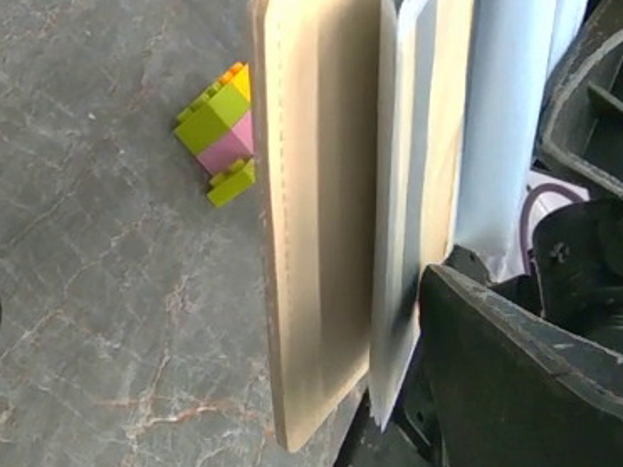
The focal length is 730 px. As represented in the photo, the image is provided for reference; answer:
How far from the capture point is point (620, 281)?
41.0 cm

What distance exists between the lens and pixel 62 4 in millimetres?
379

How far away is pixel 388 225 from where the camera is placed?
0.12 meters

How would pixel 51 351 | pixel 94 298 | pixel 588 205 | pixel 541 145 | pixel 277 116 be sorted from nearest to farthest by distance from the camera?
pixel 277 116, pixel 541 145, pixel 51 351, pixel 94 298, pixel 588 205

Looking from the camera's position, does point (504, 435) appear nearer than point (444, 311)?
Yes

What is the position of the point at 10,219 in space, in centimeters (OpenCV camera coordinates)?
(-13.0, -0.6, 29.9)

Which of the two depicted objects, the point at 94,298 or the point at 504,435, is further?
the point at 94,298

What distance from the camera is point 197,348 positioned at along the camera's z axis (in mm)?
348

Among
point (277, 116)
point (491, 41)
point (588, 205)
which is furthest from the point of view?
point (588, 205)

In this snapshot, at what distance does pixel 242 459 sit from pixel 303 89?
0.887ft

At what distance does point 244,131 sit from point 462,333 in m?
0.29

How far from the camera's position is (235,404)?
0.35 m

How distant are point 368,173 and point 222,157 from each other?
280 millimetres

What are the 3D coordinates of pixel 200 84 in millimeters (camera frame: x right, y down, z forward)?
(-69, -92, 440)

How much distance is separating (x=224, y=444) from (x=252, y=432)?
20 millimetres

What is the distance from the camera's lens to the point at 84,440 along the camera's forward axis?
0.28 meters

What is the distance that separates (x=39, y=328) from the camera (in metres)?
0.29

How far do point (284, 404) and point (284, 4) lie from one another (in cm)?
8.1

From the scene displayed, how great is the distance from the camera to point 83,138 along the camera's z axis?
0.35 metres

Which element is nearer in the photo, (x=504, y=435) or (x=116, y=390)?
(x=504, y=435)

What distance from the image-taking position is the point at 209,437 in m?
0.33

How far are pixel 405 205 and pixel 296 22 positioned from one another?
41mm

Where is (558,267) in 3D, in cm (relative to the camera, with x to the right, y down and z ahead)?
(13.7, 1.9, 43.3)
